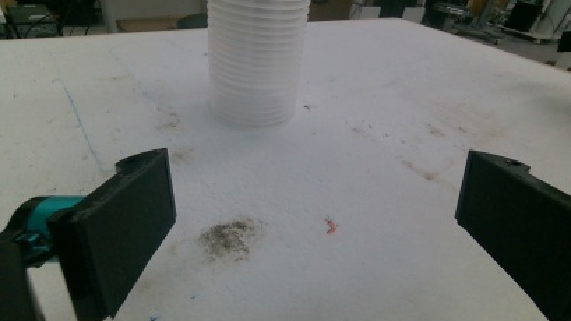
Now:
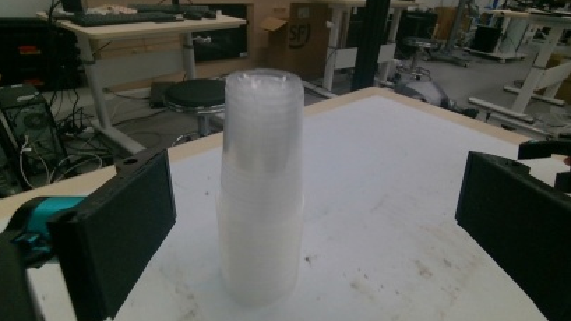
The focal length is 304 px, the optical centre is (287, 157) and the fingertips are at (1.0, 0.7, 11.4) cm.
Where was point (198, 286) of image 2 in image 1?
[183, 109]
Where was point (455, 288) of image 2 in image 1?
[469, 147]
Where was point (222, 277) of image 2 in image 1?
[210, 106]
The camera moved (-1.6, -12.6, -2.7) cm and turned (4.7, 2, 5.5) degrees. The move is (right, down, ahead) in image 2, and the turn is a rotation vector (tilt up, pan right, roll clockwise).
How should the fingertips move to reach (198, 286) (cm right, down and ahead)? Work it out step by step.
In image 1: (183, 109)
Lens distortion: small
Corrected for the turn = (183, 109) rotated by (-4.7, -2, -5.5) degrees = (169, 145)
Shift in y = 145 − 286 = -141 px
Pixels from centre = 145 − 157 = -12 px
Depth = (focal length × move down − pixels from centre × move ahead) ÷ shift = (304 × (-12.6) − (-12) × (-2.7)) ÷ (-141) = (-3830.4 − 32.4) ÷ (-141) = -3862.8 ÷ (-141) = 27.4 cm
Right of the camera = (x − centre x) × depth ÷ focal length = (198 − 287) × 27.4 ÷ 304 = -8.0 cm
Down from the camera = (y − centre y) × depth ÷ focal length = (286 − 157) × 27.4 ÷ 304 = 11.6 cm
From the fingertips = (right, down, depth) − fingertips = (-8.0, 11.6, 27.4) − (1.0, 0.7, 11.4) = (-9.0, 10.9, 16.0) cm
Would closing now pinch that exact spot? no
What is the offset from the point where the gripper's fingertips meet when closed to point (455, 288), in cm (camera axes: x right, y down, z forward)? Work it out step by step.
In image 1: (469, 147)
Lens distortion: small
Corrected for the turn = (469, 147) rotated by (-4.7, -2, -5.5) degrees = (454, 155)
Shift in y = 155 − 288 = -133 px
Pixels from centre = 155 − 157 = -2 px
Depth = (focal length × move down − pixels from centre × move ahead) ÷ shift = (304 × (-12.6) − (-2) × (-2.7)) ÷ (-133) = (-3830.4 − 5.4) ÷ (-133) = -3835.8 ÷ (-133) = 28.8 cm
Right of the camera ≈ 16.0 cm
Down from the camera ≈ 12.6 cm
From the fingertips = (right, down, depth) − fingertips = (16.0, 12.6, 28.8) − (1.0, 0.7, 11.4) = (15.0, 11.9, 17.4) cm
Would closing now pinch that exact spot? no
